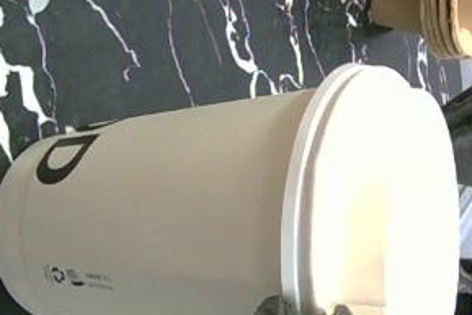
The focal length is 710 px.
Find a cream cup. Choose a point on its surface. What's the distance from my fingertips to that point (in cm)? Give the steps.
Where the fingertips would meet: pixel (305, 314), depth ≈ 14.9 cm
Cream cup: pixel (160, 240), depth ≈ 16.7 cm
Forward = object depth - fingertip depth = 16.7 - 14.9 = 1.8 cm
Right of the fingertips ≈ -3.5 cm
Down from the fingertips ≈ -1.5 cm
Total distance = sqrt(forward^2 + right^2 + down^2) = sqrt(1.8^2 + (-3.5)^2 + (-1.5)^2) = 4.2 cm
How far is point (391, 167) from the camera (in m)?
0.17
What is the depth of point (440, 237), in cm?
18.9
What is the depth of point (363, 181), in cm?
15.9
